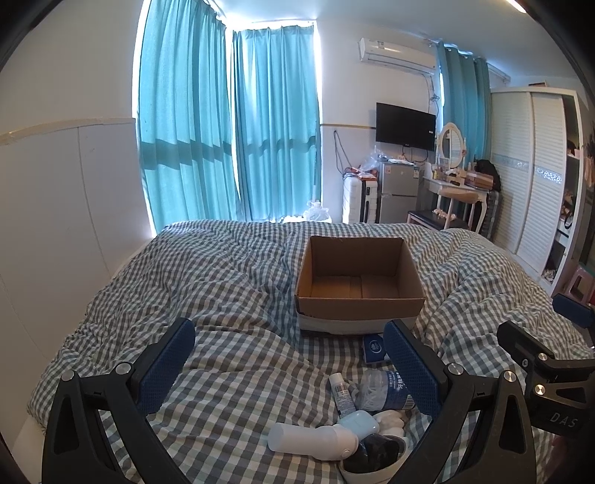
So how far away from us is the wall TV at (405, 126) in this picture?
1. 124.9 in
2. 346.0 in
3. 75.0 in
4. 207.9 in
3
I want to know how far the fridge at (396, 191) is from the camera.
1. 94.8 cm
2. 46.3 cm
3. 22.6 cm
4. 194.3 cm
4
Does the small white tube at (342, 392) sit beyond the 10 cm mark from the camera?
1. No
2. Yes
2
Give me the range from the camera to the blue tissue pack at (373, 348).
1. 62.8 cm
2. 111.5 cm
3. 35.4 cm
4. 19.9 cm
3
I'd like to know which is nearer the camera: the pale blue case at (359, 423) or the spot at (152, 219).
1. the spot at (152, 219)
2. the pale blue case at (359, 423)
2
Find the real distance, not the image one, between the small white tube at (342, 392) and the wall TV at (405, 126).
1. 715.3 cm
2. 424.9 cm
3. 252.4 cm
3
